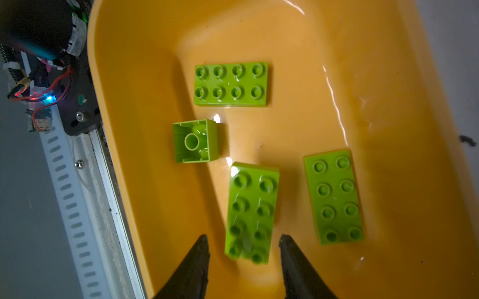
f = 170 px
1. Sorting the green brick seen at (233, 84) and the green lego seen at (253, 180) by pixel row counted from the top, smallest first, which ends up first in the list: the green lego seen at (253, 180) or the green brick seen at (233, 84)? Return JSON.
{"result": "the green brick"}
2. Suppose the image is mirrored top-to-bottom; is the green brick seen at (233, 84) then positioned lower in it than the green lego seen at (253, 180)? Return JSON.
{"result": "yes"}
